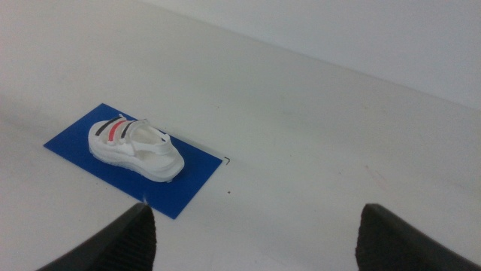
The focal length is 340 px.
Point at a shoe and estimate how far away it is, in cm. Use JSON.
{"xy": [129, 145], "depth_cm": 36.8}
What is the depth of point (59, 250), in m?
0.329
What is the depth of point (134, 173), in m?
0.401
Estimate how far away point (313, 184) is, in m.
0.405
